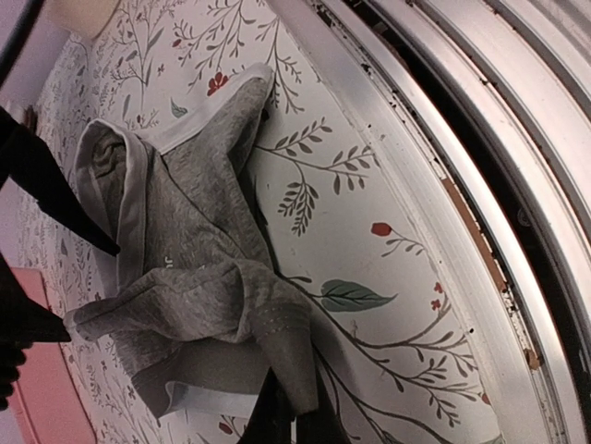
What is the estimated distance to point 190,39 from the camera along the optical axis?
0.682 feet

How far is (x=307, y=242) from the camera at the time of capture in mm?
145

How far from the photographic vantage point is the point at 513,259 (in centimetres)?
10.3

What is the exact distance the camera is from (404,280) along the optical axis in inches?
4.77

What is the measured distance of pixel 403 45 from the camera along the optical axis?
0.419 ft

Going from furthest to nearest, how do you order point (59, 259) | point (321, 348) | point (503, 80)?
point (59, 259), point (321, 348), point (503, 80)

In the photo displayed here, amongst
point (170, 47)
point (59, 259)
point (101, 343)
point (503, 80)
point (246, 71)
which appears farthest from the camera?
point (59, 259)

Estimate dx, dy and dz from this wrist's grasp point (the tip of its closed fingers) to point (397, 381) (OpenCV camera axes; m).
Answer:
(0.045, 0.019, 0.024)

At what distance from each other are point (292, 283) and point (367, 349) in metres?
0.047

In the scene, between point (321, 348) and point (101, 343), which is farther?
point (101, 343)

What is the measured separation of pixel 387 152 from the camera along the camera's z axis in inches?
5.09

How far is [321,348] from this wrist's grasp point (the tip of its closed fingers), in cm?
4.6

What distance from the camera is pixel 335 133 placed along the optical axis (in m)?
0.141

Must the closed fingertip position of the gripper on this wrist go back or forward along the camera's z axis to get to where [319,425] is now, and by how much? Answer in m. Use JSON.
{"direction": "back", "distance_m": 0.033}

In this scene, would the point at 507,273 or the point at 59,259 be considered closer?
the point at 507,273

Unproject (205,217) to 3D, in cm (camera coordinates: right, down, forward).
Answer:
(-4.4, 0.0, 15.5)

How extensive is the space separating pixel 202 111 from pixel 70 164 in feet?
0.853

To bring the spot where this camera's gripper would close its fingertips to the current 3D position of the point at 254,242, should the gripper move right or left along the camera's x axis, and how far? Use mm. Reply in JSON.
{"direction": "left", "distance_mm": 18}

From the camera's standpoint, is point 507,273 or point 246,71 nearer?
point 507,273

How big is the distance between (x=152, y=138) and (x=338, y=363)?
0.192 meters

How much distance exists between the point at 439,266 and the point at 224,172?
105 mm

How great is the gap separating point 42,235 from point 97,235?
1.242ft

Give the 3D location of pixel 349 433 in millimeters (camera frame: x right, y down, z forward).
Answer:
(27, 104, 126)

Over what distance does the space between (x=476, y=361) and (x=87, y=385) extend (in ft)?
1.287

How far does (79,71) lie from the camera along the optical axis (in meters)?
0.354

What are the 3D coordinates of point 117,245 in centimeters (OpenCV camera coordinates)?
(-9.7, 1.5, 15.6)

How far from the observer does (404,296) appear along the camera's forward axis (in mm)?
120
